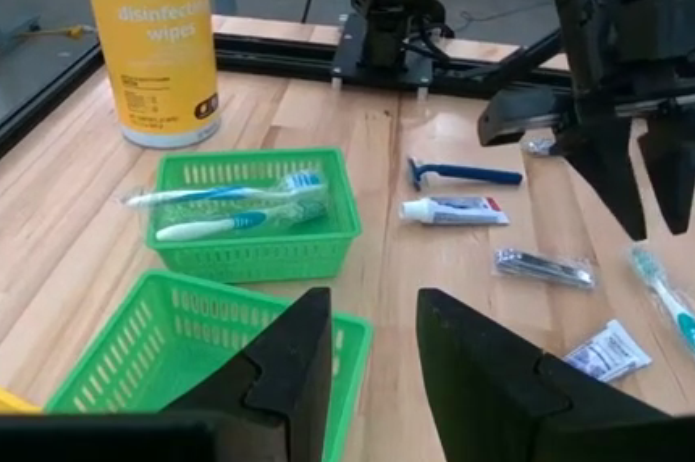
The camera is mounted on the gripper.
the small green plastic basket near <186, 319> vertical misalignment, end effector frame:
4.9 inches down.
lateral correction for the toothpaste tube near <433, 210>:
3.2 inches to the right.
the toothpaste tube near <433, 210> depth along approach from fingertips:
13.5 inches.
left/right shift for the small green plastic basket near <186, 319>:
4.2 inches to the left.
the handle near <506, 178> left or right of hand:
Right.
camera-to-handle near <506, 178> distance:
20.3 inches.
